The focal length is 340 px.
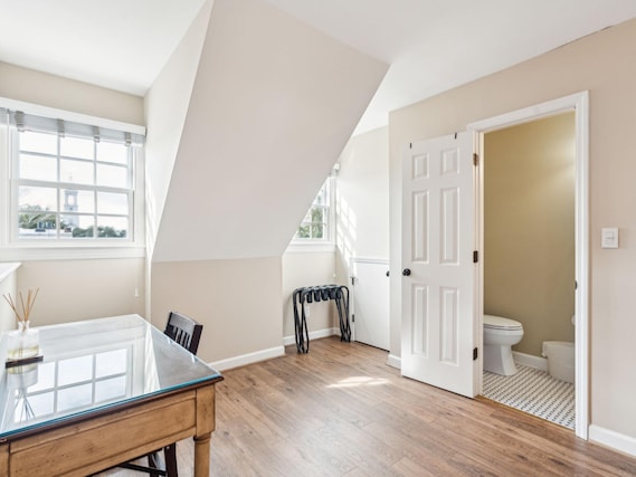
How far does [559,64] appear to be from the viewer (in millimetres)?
2264

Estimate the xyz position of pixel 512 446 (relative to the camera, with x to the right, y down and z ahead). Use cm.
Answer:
(116, 124, 202)

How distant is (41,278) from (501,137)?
14.6ft

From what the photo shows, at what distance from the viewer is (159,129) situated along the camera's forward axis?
8.87 ft

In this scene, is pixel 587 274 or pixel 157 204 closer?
pixel 587 274

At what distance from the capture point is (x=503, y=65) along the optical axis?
2480 millimetres

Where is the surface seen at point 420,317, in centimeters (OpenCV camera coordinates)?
(90, 69, 295)

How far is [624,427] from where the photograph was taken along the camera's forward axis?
2.00 m

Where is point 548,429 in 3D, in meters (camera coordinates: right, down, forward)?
(1.50, 1.24, 2.21)

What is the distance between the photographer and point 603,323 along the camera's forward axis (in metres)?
2.09

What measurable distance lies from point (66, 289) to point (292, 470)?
2.26 metres

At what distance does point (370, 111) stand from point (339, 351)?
8.45 ft

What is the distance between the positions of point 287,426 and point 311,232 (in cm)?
247

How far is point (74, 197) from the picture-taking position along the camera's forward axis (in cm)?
282

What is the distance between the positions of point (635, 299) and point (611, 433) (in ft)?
2.68

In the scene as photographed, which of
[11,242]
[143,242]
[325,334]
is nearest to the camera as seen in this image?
[11,242]

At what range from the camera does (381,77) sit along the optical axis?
255 cm

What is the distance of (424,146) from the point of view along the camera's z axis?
9.57 feet

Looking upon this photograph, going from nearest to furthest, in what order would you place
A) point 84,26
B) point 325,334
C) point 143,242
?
point 84,26 → point 143,242 → point 325,334

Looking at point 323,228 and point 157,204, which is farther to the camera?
point 323,228

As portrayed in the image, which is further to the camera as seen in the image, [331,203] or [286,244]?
[331,203]

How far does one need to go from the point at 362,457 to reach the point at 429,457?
1.25 feet

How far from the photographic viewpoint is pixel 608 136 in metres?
2.08
